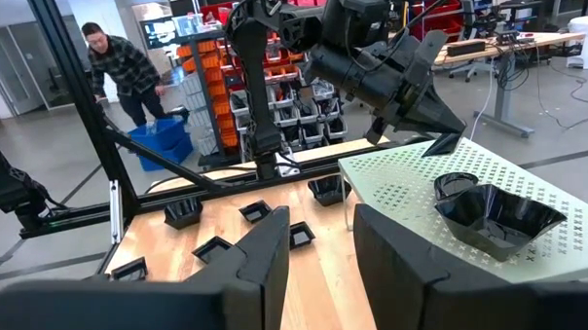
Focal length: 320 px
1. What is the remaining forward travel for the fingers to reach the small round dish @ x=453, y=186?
26.8 cm
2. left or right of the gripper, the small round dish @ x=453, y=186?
right
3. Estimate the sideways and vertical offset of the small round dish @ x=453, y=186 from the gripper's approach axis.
right: 19.9 cm, down: 11.3 cm
